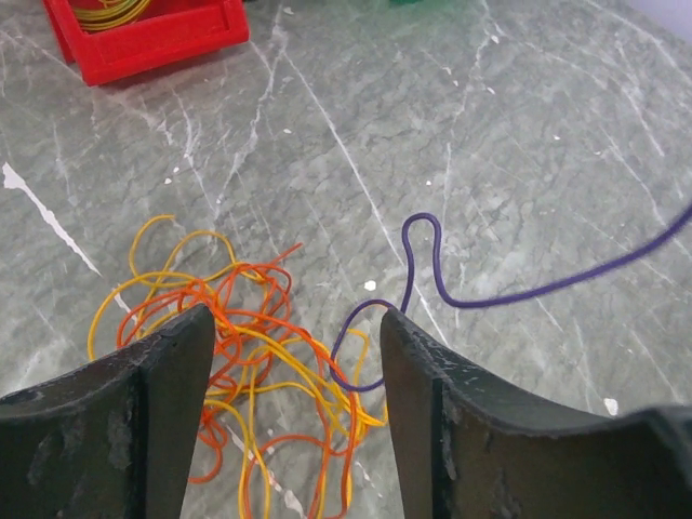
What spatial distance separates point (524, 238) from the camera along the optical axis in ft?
1.099

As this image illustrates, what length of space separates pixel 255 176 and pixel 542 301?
0.205 m

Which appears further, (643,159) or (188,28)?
(643,159)

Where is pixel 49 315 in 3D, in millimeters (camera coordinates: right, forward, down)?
(-158, 237, 30)

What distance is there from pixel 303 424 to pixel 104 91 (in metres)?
0.264

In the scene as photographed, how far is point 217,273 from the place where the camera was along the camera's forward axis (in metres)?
0.270

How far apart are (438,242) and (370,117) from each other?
0.116 metres

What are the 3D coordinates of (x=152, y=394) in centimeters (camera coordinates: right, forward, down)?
(-3.9, 9.2, 2.7)

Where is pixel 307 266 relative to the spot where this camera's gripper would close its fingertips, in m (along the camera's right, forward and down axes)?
(-0.008, 0.138, -0.014)

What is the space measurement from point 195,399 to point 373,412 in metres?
0.146

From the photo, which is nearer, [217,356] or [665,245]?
[217,356]

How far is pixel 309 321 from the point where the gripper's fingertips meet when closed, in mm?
122

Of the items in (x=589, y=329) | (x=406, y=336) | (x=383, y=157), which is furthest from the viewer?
(x=383, y=157)

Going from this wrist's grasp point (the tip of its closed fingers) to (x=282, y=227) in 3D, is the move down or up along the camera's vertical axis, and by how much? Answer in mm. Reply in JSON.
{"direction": "up", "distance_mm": 39}

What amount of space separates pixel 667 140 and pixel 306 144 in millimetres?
324

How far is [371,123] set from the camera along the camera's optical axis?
0.357 meters

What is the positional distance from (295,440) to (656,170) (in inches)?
14.49

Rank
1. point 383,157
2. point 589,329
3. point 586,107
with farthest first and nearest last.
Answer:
1. point 586,107
2. point 383,157
3. point 589,329

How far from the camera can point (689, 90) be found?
1.551 ft

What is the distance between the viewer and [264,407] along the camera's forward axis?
240 millimetres

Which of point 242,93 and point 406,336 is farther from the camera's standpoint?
point 242,93

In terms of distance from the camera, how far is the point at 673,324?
326 mm

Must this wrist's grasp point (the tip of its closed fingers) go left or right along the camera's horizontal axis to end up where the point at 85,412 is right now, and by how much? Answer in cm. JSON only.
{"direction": "left", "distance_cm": 2.2}

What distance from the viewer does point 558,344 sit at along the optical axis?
0.299 meters

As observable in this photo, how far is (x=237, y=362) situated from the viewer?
0.248 metres

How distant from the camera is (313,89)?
362mm

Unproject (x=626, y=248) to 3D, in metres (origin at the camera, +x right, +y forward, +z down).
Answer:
(0.203, 0.351, -0.008)
